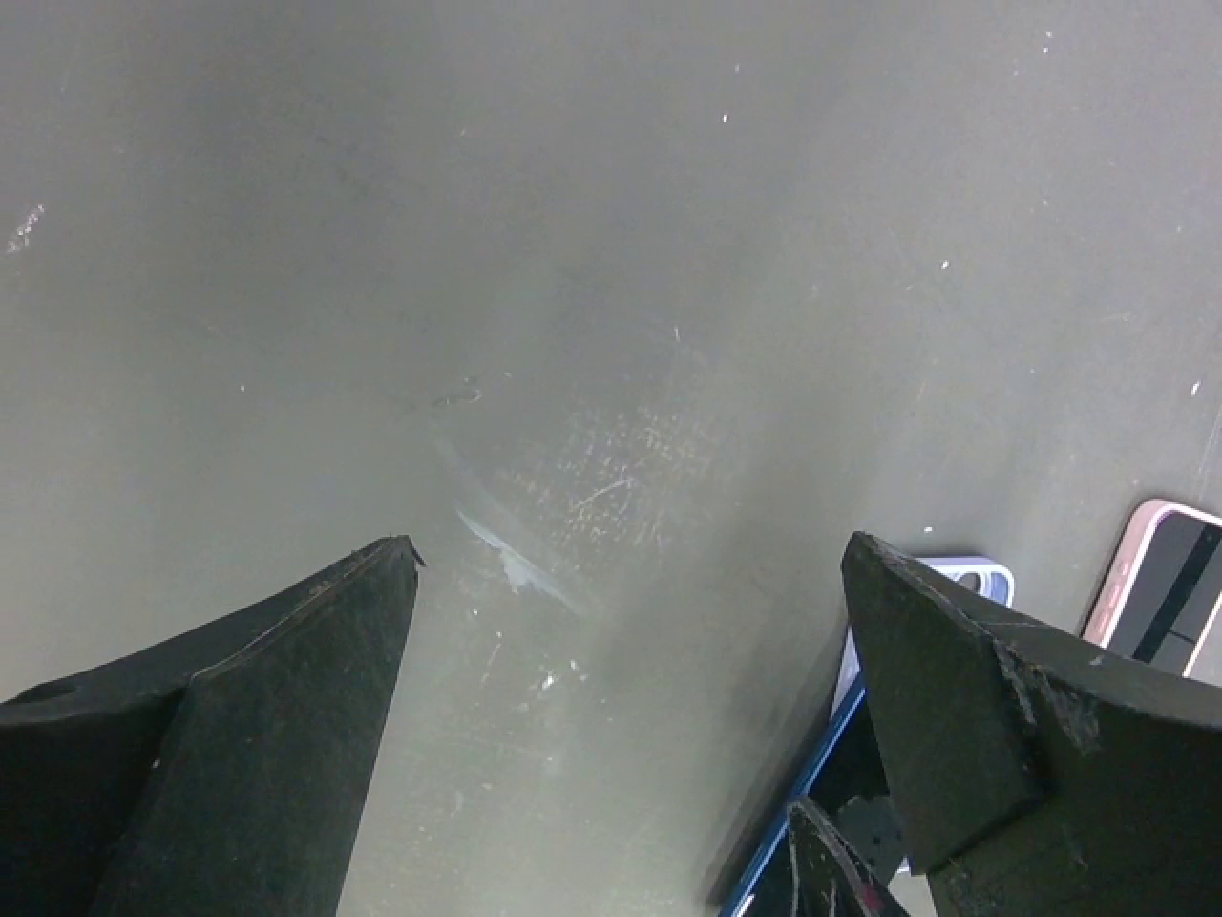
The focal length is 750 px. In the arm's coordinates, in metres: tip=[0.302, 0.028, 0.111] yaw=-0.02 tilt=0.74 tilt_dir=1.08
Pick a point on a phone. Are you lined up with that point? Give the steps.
Phone: pixel (1159, 597)
Where the gripper would land if lowered straight down: (513, 459)
Offset right in the image ≈ 0.313 m
Offset up in the image ≈ -0.095 m
Image right, in the arm's axes = (cos(yaw), sin(yaw)) = (cos(-0.02), sin(-0.02)) = (1.000, -0.020)
Image up, in the arm's axes = (-sin(yaw), cos(yaw)) = (0.020, 1.000)
Move = offset right × image right + offset up × image up = 0.313 × (1.000, -0.020) + (-0.095) × (0.020, 1.000) = (0.311, -0.101) m
New position = tip + move = (0.302, 0.028) + (0.311, -0.101) = (0.613, -0.073) m
Distance to move = √(0.311² + (-0.101)²) = 0.327 m
Lined up (within 0.02 m)? 0.327 ≥ 0.02, so no
